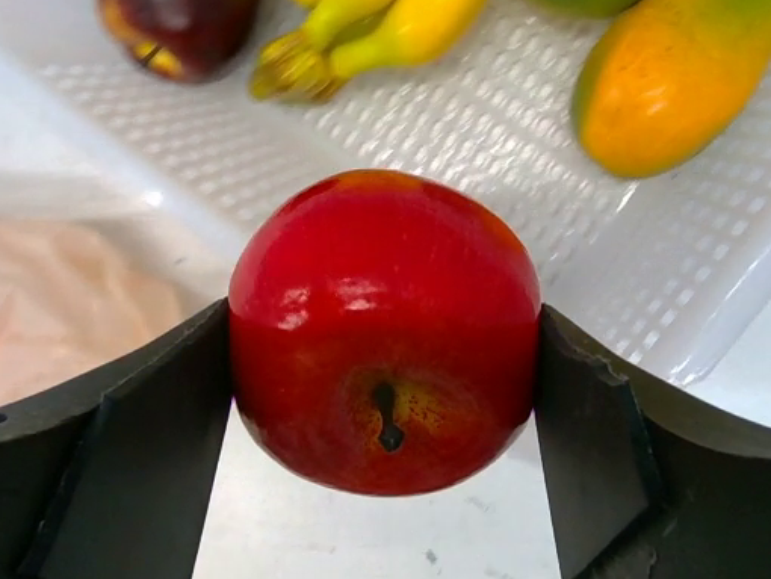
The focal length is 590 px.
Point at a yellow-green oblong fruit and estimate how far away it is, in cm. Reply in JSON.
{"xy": [678, 65], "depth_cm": 23.6}
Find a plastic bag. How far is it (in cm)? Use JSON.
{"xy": [37, 300], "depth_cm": 39.2}
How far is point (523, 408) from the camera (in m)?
0.131
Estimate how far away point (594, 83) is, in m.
0.254
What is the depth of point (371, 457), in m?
0.123
